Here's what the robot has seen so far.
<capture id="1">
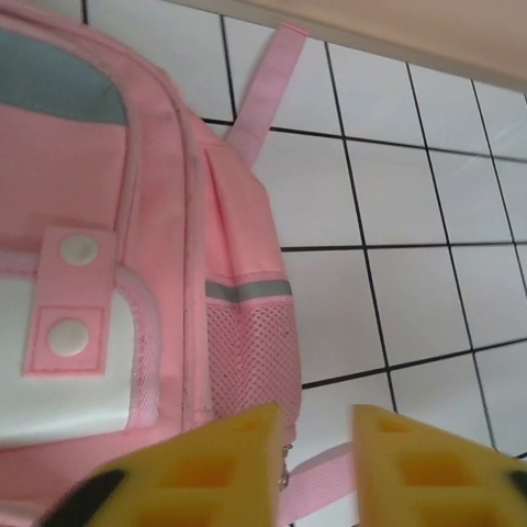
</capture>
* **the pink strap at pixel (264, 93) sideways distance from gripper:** left by 4.1 cm
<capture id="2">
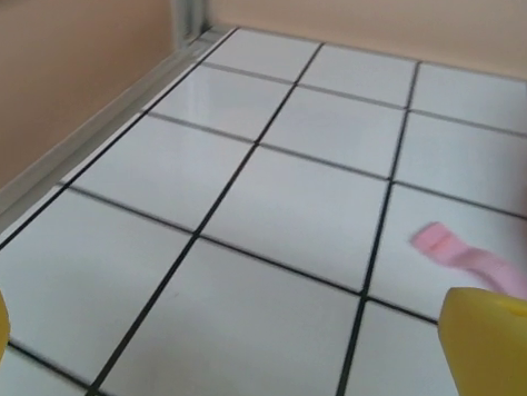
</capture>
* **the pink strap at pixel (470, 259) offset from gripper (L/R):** right by 14.1 cm
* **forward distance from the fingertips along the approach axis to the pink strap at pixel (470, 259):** 12.5 cm
